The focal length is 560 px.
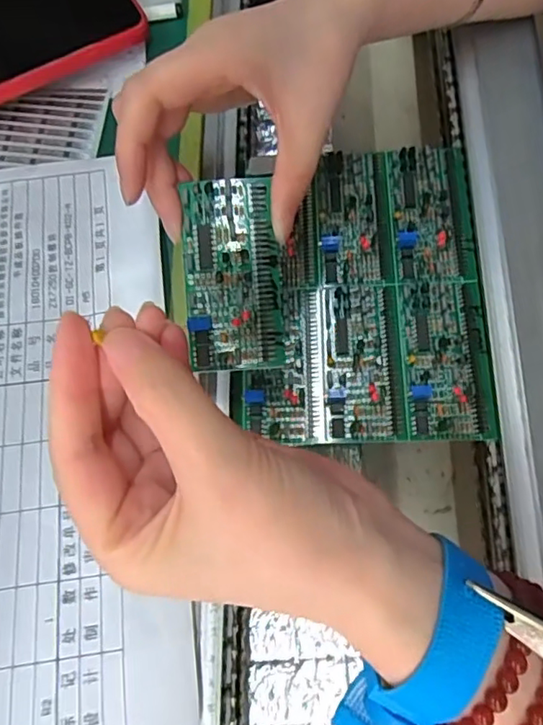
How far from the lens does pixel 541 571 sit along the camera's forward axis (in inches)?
9.62

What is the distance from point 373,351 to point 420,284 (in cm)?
4.5

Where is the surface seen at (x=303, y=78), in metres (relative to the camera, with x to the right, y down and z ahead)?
(0.013, -0.118, 0.235)

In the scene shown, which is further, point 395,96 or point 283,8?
point 395,96

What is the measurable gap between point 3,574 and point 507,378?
24.7 cm

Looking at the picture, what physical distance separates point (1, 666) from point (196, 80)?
0.797ft

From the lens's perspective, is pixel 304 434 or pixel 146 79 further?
pixel 304 434

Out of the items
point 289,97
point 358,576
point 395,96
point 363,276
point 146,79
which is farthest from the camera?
point 395,96

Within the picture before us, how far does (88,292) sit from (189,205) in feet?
0.280

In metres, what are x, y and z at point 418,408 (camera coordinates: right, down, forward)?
(0.073, 0.023, 0.277)

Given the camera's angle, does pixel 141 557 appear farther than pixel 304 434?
No

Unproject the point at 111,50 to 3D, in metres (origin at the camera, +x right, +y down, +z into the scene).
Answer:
(-0.094, -0.183, 0.330)

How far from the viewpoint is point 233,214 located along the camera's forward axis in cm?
24.5

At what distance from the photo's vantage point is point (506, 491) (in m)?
0.265

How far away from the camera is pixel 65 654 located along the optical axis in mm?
229

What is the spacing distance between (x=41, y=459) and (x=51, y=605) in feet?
0.209

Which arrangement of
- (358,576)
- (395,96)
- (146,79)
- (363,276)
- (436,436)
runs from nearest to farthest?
1. (358,576)
2. (146,79)
3. (436,436)
4. (363,276)
5. (395,96)

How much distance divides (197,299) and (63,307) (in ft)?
0.285

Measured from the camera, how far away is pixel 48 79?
0.327m

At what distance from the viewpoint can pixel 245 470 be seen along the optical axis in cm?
15.1

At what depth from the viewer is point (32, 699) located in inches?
8.72

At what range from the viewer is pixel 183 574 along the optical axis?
16.1 cm

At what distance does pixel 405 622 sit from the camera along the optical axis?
0.159 m
